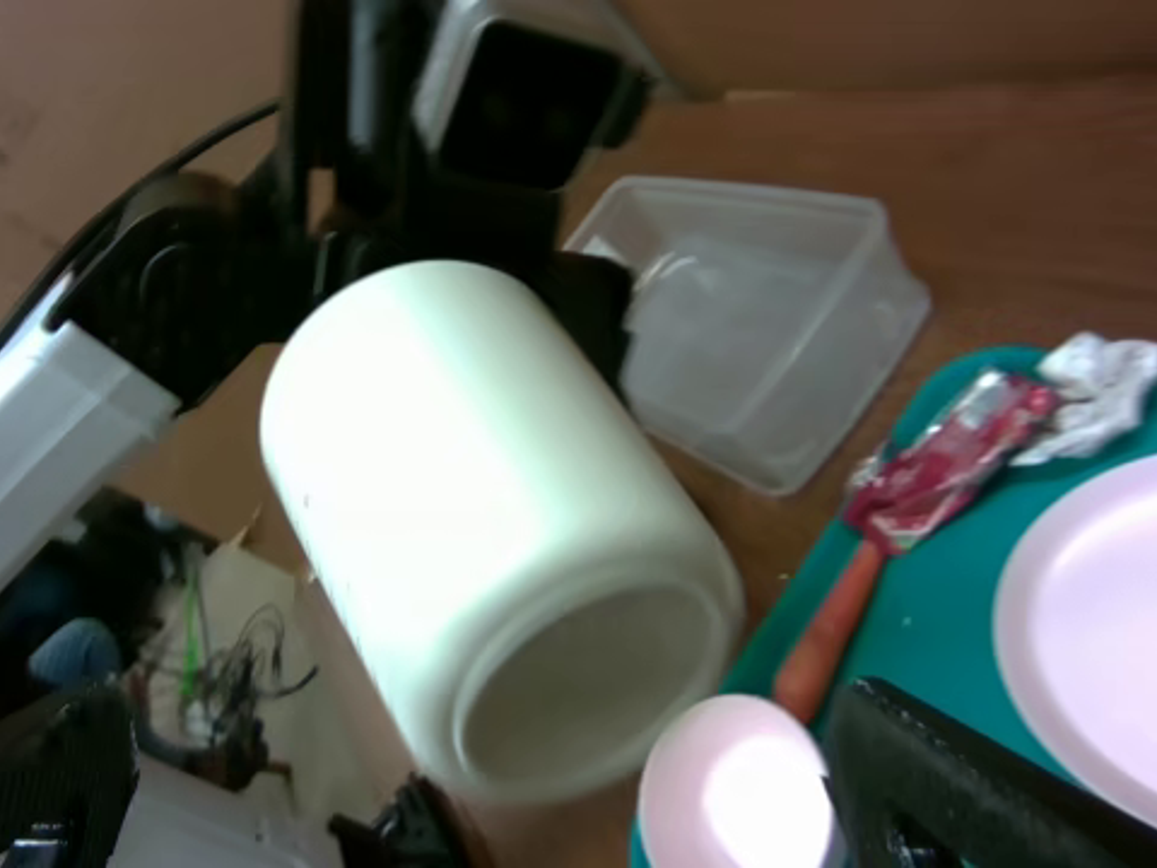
Give me the longest visible dimension of the red wrapper. Report lengths in inches. Answer: about 5.1 inches
Please identify which of the teal tray and the plate seen at (x=1126, y=594) is nearest the camera. Answer: the plate
Measure the straight-line distance from the red wrapper seen at (x=912, y=490) to the plate seen at (x=1126, y=594). Report lengths in inches. Answer: about 4.6 inches
Can you tell how far the red wrapper is from the camera? Report lengths in inches. Answer: about 18.8 inches
